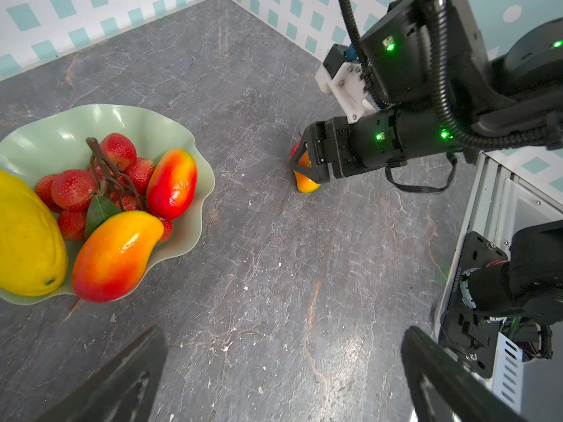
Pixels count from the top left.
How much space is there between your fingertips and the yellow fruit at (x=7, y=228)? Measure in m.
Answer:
0.239
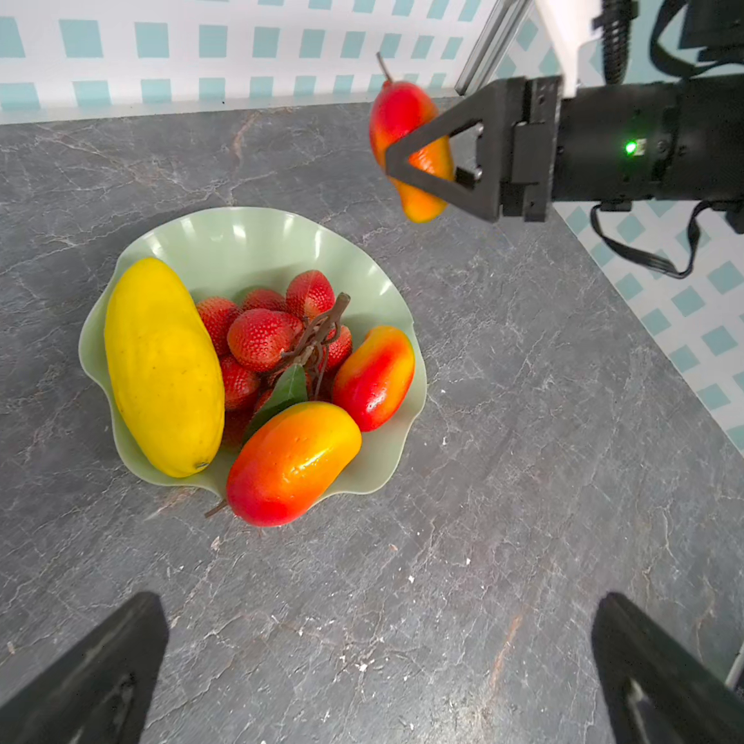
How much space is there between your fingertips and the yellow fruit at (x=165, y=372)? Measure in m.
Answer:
0.180
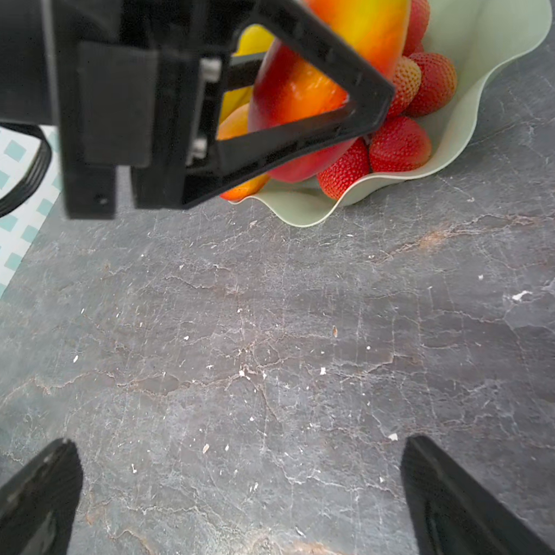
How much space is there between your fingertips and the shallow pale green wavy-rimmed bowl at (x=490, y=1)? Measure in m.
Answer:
0.279
